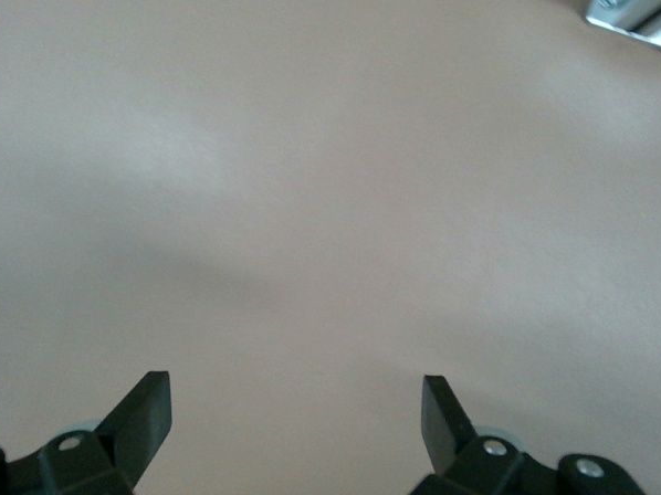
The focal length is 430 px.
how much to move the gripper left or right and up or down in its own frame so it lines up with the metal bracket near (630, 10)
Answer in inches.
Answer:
right 10.9 in, then up 9.4 in
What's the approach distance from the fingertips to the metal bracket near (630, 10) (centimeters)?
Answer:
about 22.8 cm
